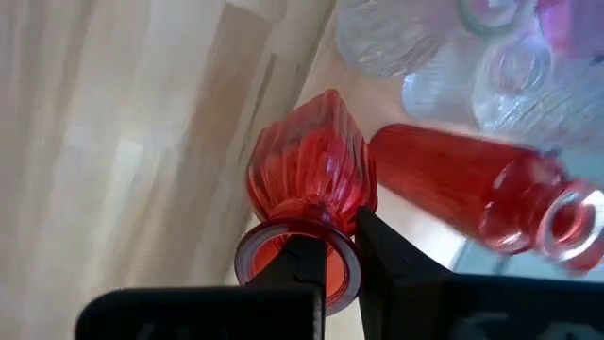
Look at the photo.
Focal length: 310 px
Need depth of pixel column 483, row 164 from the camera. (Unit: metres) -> Looks like 0.142 m.
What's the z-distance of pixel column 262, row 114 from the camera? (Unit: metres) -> Its depth is about 0.252 m.
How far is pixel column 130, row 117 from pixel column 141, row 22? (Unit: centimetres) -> Around 6.7 cm, point to point.
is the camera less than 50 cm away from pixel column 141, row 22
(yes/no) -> Yes.
